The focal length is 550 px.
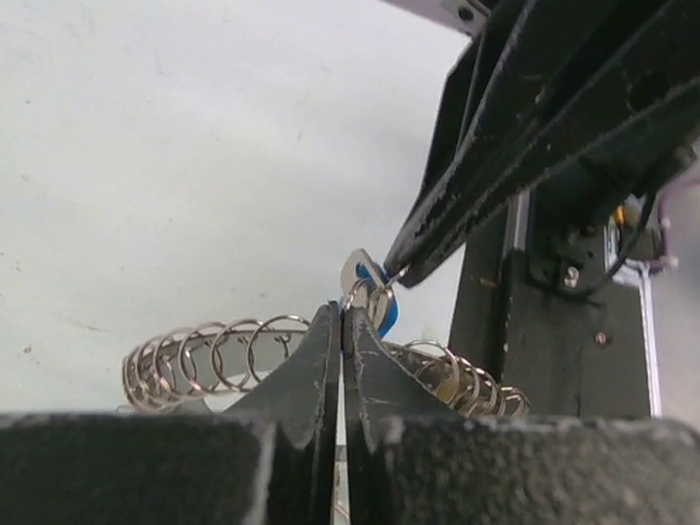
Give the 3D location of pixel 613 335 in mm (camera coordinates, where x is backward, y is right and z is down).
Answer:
(-440, 210, 58)

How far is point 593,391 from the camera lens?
15.98 inches

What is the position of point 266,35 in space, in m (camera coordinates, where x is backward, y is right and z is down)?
(-0.544, -0.084, -0.226)

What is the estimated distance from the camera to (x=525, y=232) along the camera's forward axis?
47.7cm

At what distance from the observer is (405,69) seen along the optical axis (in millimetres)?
574

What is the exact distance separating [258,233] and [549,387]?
0.240 metres

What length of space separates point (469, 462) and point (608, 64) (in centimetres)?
12.2

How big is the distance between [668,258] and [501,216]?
15.8cm

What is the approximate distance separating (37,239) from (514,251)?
360 millimetres

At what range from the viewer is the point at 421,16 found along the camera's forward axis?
0.645 metres

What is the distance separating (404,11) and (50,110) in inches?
16.07

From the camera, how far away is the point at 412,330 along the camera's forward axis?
1.313 ft

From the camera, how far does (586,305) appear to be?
45.0 cm

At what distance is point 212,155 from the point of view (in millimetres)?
440

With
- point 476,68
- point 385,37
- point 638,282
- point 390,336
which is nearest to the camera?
point 476,68

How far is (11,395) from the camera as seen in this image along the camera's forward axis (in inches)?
12.02

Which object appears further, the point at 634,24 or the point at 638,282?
the point at 638,282

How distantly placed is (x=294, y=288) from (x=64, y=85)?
25.6 centimetres

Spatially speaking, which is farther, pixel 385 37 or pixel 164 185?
pixel 385 37

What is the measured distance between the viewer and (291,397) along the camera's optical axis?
86 millimetres

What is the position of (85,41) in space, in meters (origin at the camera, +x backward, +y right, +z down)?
(-0.473, -0.232, -0.193)

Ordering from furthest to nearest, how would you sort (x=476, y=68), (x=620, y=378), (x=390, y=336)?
(x=620, y=378) → (x=390, y=336) → (x=476, y=68)

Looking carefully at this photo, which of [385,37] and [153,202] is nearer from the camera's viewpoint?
[153,202]
